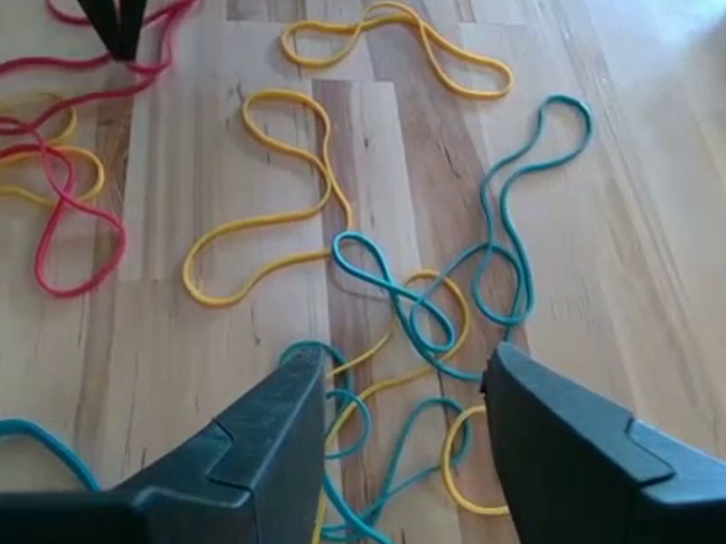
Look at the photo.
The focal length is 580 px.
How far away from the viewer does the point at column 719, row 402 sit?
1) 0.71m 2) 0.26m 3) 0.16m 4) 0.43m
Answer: 2
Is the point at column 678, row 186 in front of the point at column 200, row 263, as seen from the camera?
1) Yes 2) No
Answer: 2
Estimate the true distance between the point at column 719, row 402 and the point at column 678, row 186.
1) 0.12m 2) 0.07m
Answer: 1
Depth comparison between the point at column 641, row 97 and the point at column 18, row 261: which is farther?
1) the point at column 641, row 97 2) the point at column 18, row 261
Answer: 1
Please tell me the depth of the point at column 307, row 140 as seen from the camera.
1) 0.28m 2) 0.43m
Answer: 1
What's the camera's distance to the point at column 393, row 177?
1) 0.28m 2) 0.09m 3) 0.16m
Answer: 1
